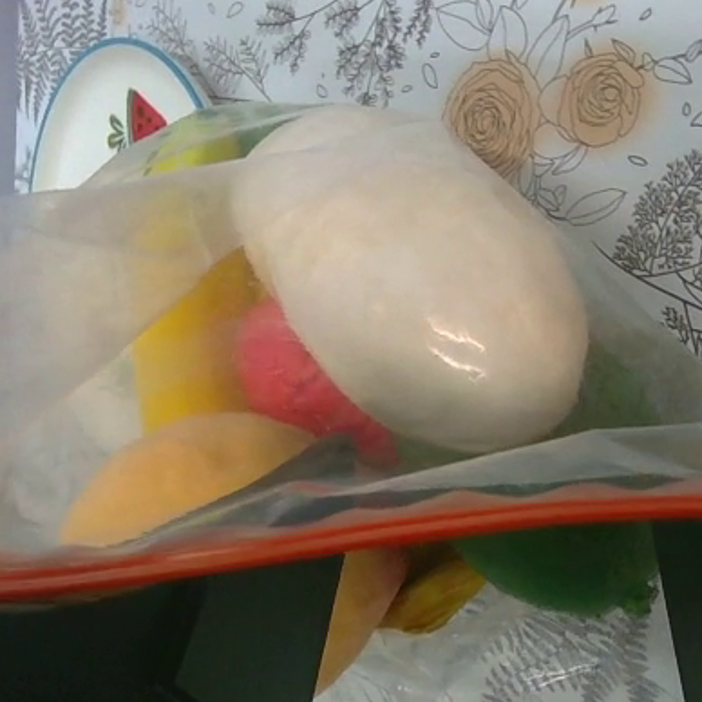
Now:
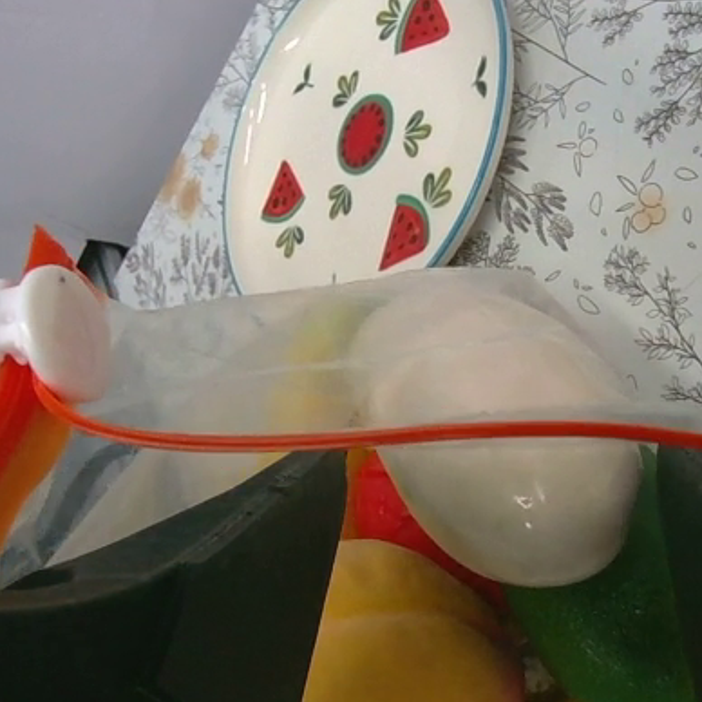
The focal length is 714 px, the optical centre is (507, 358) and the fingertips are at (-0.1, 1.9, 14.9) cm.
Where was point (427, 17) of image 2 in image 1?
[145, 121]
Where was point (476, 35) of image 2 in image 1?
[185, 115]
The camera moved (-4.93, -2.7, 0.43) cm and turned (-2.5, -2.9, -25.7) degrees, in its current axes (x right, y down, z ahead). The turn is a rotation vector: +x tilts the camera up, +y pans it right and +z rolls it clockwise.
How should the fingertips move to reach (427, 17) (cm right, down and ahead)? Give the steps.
In image 1: (145, 121)
Lens distortion: small
Without the rotation = (145, 121) rotated by (2.5, 2.9, 25.7) degrees = (325, -35)
Disparity in x = 325 - 427 = -102 px
Pixels from centre = 325 - 507 = -182 px
Depth = (focal length * move right - pixels from centre * move ahead) / disparity = (714 * (-4.93) - (-182) * 0.43) / (-102) = (-3520.02 - (-78.26)) / (-102) = -3441.76 / (-102) = 33.7 cm
Right of the camera ≈ -3.8 cm
Down from the camera ≈ -16.3 cm
From the fingertips = (right, down, depth) - fingertips = (-3.8, -16.3, 33.7) - (-0.1, 1.9, 14.9) = (-3.7, -18.2, 18.8) cm
Would the fingertips close on that exact spot? no
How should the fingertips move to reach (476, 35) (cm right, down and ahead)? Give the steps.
In image 1: (185, 115)
Lens distortion: small
Without the rotation = (185, 115) rotated by (2.5, 2.9, 25.7) degrees = (364, -24)
Disparity in x = 364 - 476 = -112 px
Pixels from centre = 364 - 507 = -143 px
Depth = (focal length * move right - pixels from centre * move ahead) / disparity = (714 * (-4.93) - (-143) * 0.43) / (-112) = (-3520.02 - (-61.49)) / (-112) = -3458.53 / (-112) = 30.9 cm
Right of the camera = (x - centre x) * depth / focal length = (476 - 507) * 30.9 / 714 = -1.3 cm
Down from the camera = (y - centre y) * depth / focal length = (35 - 358) * 30.9 / 714 = -14.0 cm
From the fingertips = (right, down, depth) - fingertips = (-1.3, -14.0, 30.9) - (-0.1, 1.9, 14.9) = (-1.2, -15.9, 16.0) cm
Would the fingertips close on that exact spot? no
